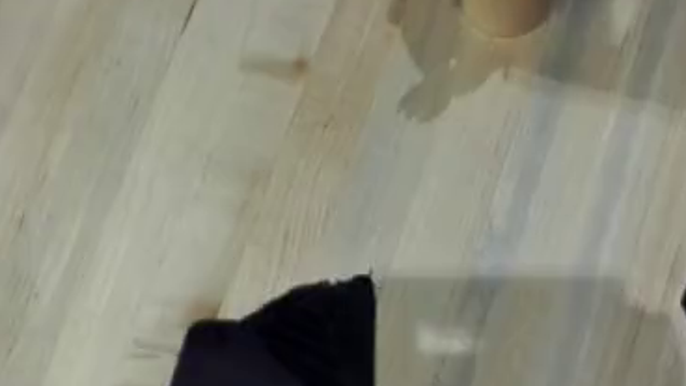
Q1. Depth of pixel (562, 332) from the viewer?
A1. 0.387 m from the camera.

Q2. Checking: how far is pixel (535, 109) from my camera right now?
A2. 0.419 m or so.

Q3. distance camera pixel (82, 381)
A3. Roughly 0.422 m from the viewpoint.

